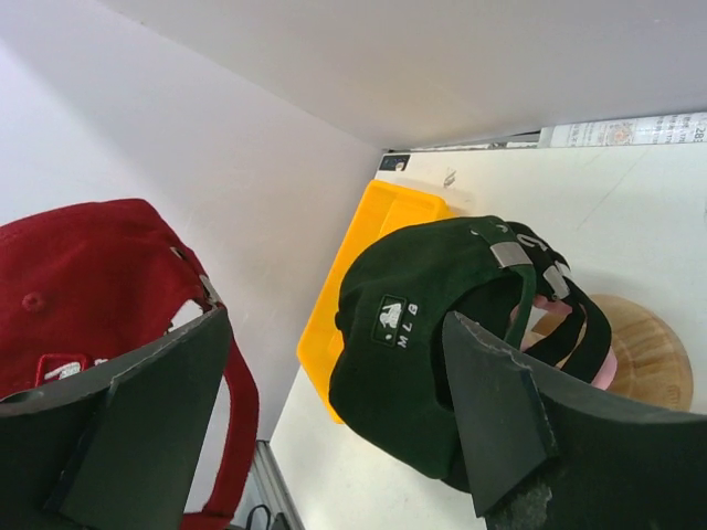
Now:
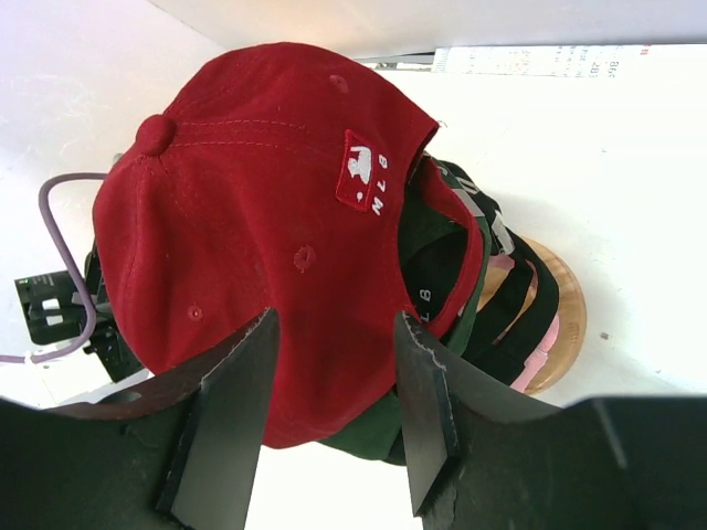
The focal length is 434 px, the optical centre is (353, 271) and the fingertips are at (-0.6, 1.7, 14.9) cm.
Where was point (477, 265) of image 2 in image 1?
[516, 305]
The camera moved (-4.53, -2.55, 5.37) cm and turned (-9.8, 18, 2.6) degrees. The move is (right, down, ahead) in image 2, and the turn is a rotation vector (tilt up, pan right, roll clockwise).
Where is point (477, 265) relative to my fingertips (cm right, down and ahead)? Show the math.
Match in image 1: (516, 305)
Lens distortion: small
Corrected for the turn = (516, 305) rotated by (9.8, -18, -2.6) degrees = (372, 226)
Disparity in x = 372 - 477 = -105 px
Pixels from centre = 372 - 353 = 19 px
Depth = (focal length * move right - pixels from centre * move ahead) / disparity = (434 * (-4.53) - 19 * 5.37) / (-105) = (-1966.02 - 102.03) / (-105) = -2068.05 / (-105) = 19.7 cm
Right of the camera = (x - centre x) * depth / focal length = (477 - 353) * 19.7 / 434 = 5.6 cm
Down from the camera = (y - centre y) * depth / focal length = (265 - 271) * 19.7 / 434 = -0.3 cm
From the fingertips = (right, down, depth) - fingertips = (5.6, -0.3, 19.7) - (-0.6, 1.7, 14.9) = (6.2, -2.0, 4.8) cm
Would closing now pinch that exact spot? no
